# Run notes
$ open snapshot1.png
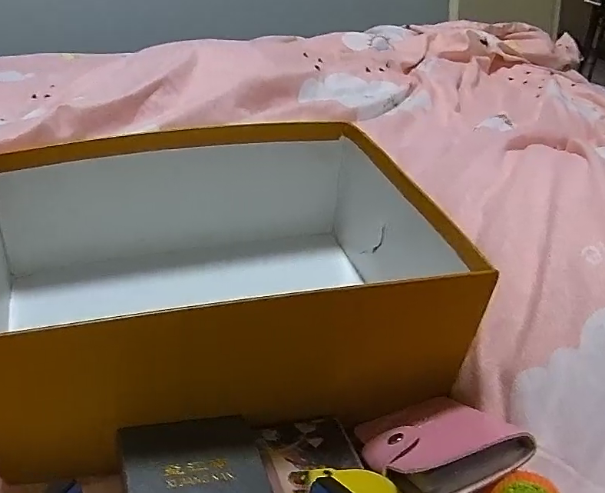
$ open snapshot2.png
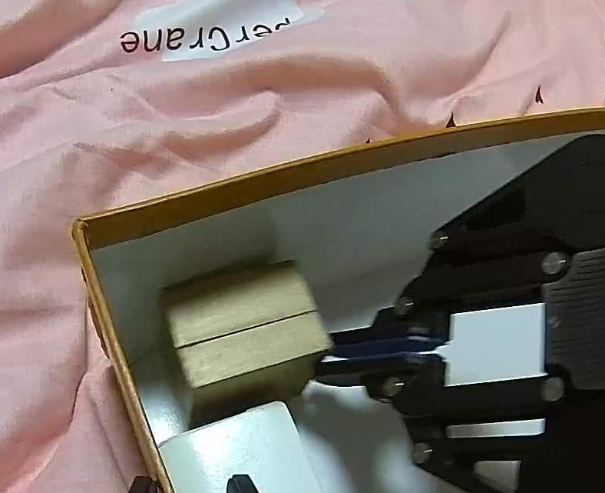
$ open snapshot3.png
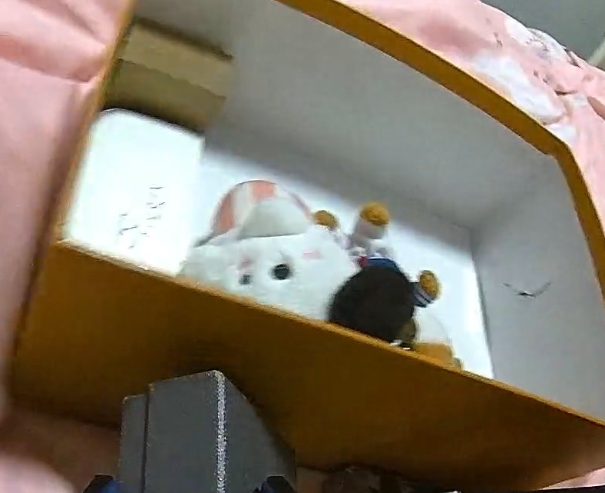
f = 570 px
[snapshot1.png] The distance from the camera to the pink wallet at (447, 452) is 29.5 centimetres.
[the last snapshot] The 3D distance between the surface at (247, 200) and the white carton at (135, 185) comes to 4.9 centimetres.
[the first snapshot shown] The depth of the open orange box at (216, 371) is 29.5 centimetres.
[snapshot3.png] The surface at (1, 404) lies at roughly 15.4 centimetres from the camera.
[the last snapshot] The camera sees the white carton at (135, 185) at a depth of 24.1 centimetres.
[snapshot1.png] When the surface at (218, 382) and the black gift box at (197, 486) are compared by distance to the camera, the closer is the black gift box at (197, 486).
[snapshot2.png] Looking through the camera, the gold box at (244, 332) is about 19.3 centimetres away.
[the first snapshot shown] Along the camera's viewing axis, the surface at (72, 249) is 43.3 centimetres out.
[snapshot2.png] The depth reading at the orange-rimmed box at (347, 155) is 18.8 centimetres.
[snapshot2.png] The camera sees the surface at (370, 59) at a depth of 32.7 centimetres.
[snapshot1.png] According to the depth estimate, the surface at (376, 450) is 32.3 centimetres from the camera.
